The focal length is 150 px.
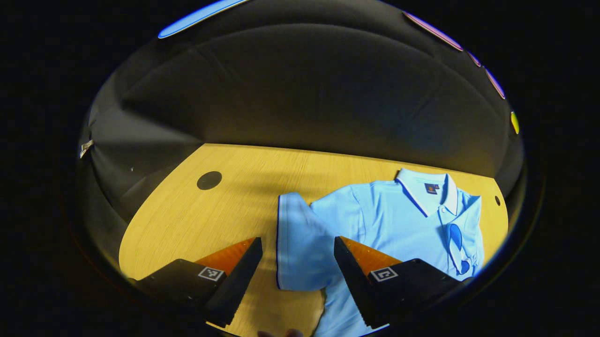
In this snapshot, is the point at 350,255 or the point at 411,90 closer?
the point at 350,255

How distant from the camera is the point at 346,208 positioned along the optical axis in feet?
0.72

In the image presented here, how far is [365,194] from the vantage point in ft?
0.78

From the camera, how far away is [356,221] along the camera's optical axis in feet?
0.67

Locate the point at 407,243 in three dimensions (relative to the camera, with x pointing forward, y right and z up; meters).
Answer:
(0.164, 0.169, -0.127)

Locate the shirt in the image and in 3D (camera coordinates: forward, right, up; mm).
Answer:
[389,220], at (199, 145, -88)

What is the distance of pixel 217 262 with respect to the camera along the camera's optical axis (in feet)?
0.27

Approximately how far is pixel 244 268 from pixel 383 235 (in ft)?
0.64

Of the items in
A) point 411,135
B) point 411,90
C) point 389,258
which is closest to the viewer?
point 389,258

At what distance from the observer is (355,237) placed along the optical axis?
0.612 ft

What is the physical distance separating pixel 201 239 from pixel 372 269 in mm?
228

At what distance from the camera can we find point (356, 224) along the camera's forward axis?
7.94 inches

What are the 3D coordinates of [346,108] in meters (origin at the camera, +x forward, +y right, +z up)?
(0.213, 0.076, 0.116)

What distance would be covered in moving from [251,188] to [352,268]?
21.1cm

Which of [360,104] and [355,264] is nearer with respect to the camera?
[355,264]

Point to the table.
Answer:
(225, 205)

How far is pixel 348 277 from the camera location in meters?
0.09

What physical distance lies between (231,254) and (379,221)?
0.21m

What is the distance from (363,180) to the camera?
0.26 meters
